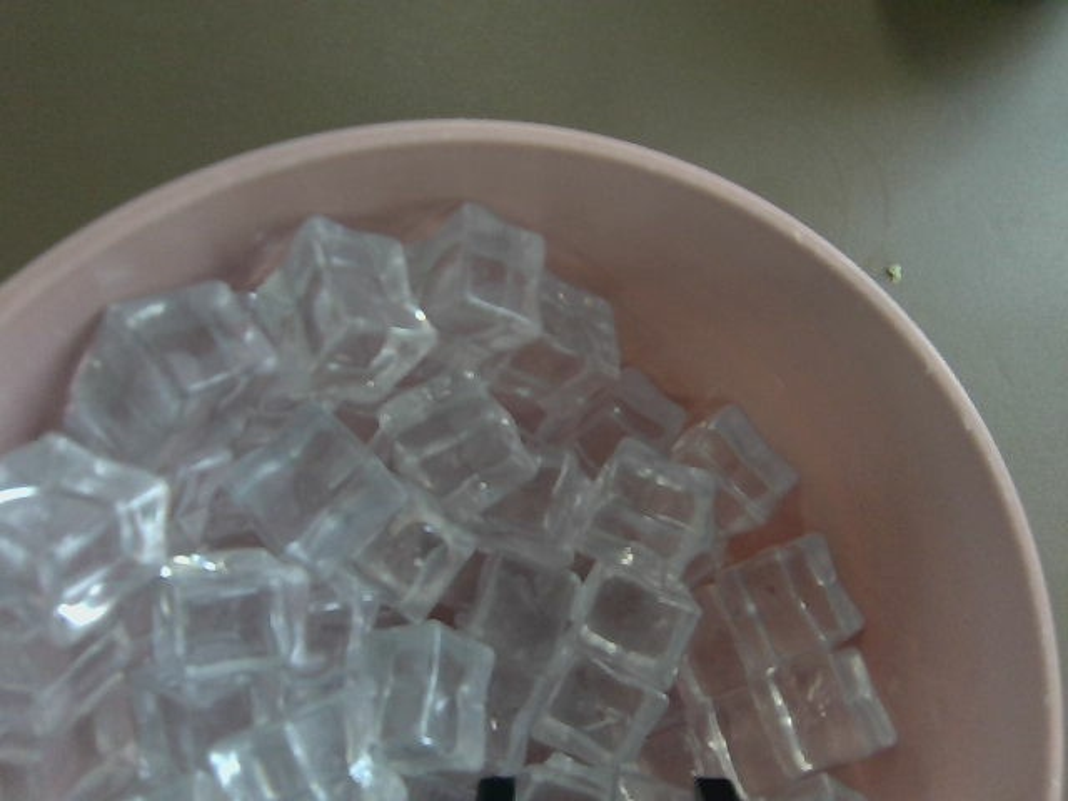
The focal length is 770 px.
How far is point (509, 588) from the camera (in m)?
0.174
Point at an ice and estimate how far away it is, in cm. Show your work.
Pixel: (725, 443)
Endpoints: (705, 421), (768, 515)
Size in the image = sqrt((768 - 705)^2 + (515 - 421)^2) = 113 px
Real size ≈ 2.7 cm
Distance from the camera = focal length * real size / size in the image = 770 * 2.7 / 113 = 18.4 cm
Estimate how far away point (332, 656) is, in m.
0.150
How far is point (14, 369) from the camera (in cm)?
11.0
